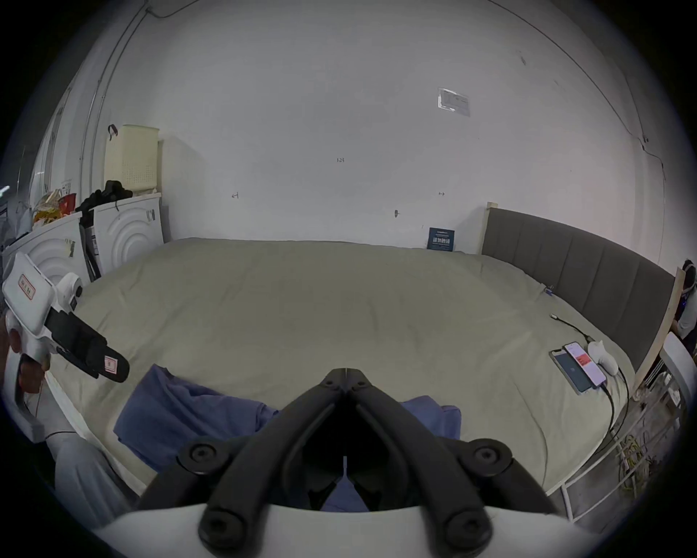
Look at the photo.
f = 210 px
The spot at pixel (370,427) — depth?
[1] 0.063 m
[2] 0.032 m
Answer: 1
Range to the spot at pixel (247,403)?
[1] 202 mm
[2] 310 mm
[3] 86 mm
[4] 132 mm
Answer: 1
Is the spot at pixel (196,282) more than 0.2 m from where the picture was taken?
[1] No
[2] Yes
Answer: 2
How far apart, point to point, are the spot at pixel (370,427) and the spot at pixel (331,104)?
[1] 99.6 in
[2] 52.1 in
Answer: 2
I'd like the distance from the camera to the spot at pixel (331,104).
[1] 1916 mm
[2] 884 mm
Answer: 2
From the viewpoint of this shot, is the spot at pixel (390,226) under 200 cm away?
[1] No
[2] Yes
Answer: 2
